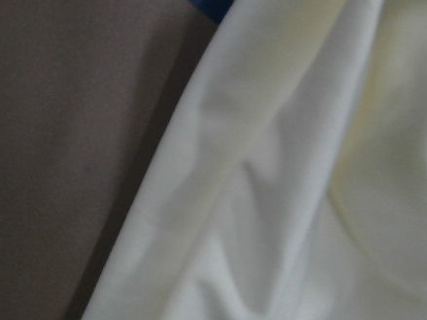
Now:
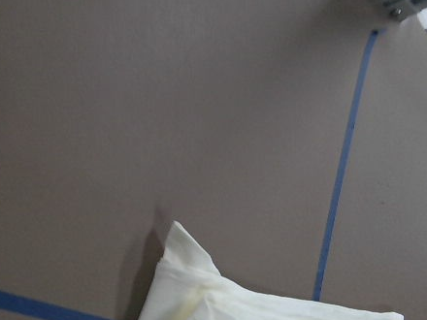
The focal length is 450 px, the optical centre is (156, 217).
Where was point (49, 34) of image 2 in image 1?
out of view
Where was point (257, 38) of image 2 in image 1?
out of view
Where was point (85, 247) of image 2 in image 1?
out of view
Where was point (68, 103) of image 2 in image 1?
out of view
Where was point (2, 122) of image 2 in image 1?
out of view
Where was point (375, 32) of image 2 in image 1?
out of view
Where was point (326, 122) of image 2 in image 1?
out of view
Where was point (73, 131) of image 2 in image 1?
out of view
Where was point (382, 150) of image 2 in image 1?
out of view
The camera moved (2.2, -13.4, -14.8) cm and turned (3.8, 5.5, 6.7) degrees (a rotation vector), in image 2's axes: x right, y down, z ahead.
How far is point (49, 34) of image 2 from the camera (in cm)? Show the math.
Same point in image 1: out of view, so can't triangulate
Estimated depth ≈ 27.4 cm
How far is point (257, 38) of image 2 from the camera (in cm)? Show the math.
Same point in image 1: out of view, so can't triangulate
Estimated depth ≈ 36.3 cm
